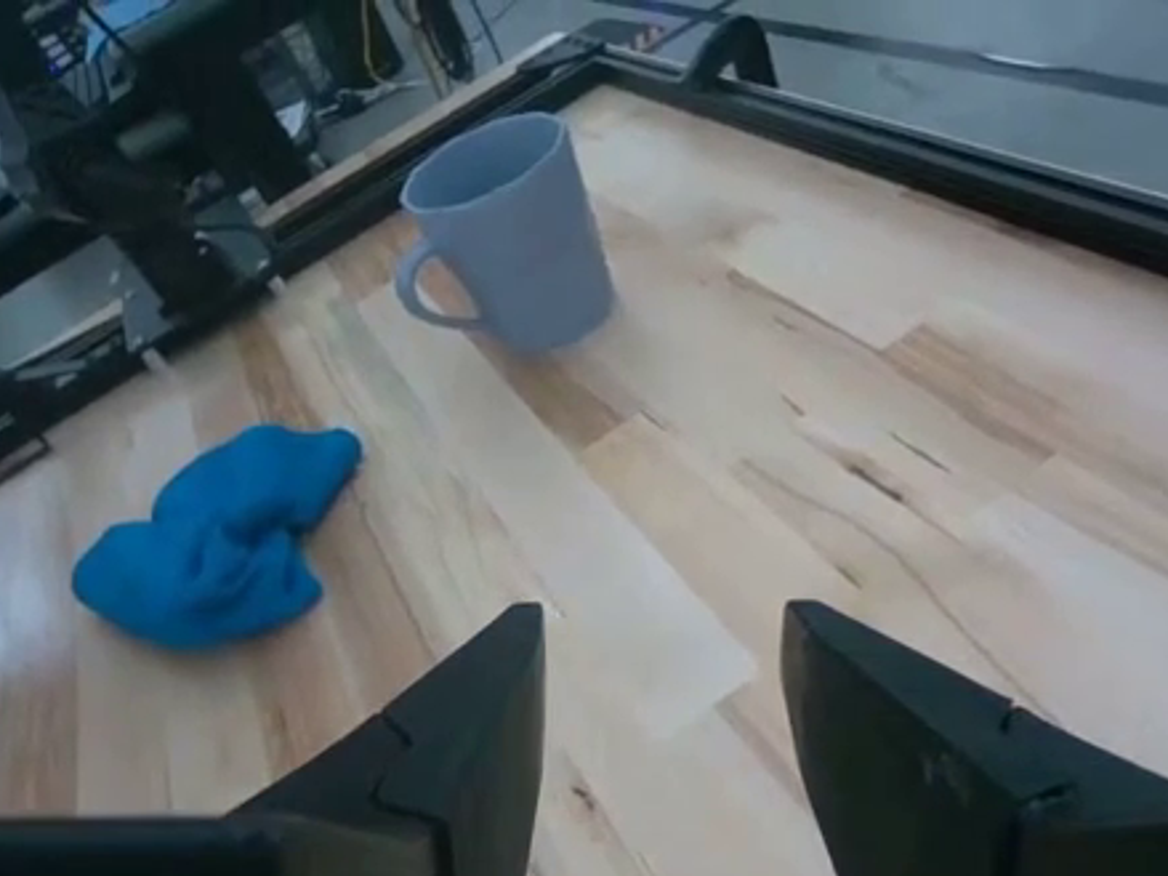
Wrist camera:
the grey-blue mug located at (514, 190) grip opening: 10.0 cm
